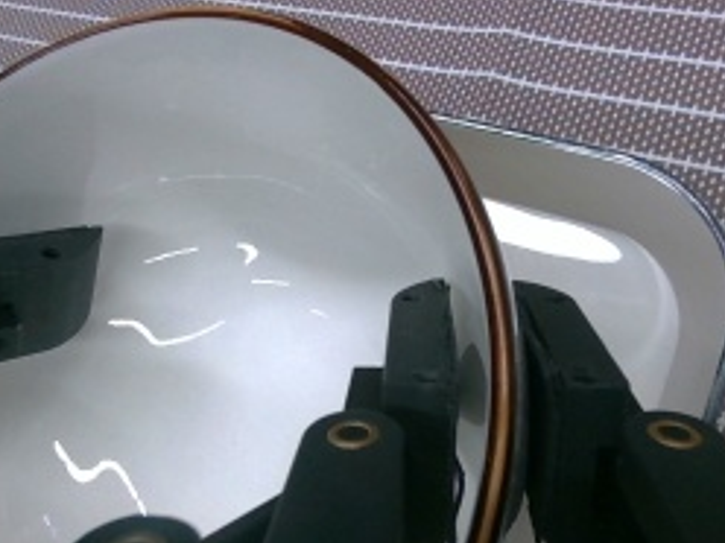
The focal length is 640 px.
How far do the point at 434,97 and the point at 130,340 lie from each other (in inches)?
3.63

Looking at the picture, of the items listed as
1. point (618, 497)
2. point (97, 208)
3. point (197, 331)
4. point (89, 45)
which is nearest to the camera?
point (618, 497)

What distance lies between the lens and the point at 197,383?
13.8 cm

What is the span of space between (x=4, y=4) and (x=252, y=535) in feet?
0.821

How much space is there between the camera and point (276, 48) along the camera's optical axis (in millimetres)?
83

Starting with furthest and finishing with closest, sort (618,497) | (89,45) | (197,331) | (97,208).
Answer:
(197,331), (97,208), (89,45), (618,497)

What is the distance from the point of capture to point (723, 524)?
50mm

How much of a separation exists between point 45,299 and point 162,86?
37 mm

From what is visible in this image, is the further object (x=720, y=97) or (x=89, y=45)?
(x=720, y=97)

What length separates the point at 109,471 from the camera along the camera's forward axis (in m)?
0.140

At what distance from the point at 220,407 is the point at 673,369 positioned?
0.092 metres

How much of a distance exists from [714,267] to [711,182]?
0.030 metres

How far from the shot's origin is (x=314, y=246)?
0.118 metres

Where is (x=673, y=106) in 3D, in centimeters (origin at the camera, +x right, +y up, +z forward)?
(7.0, 3.7, 13.7)

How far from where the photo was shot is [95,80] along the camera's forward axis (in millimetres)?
94

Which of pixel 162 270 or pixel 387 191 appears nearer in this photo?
pixel 387 191

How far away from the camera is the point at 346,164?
0.325 feet

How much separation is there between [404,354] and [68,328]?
0.063 metres

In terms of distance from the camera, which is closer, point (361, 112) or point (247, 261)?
point (361, 112)

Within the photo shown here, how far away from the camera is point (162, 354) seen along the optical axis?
0.450ft

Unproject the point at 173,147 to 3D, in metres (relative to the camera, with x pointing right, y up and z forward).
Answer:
(-0.030, 0.020, 0.105)

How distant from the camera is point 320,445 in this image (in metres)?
0.064

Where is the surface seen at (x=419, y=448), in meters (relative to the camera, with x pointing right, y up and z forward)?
(0.006, -0.019, 0.068)
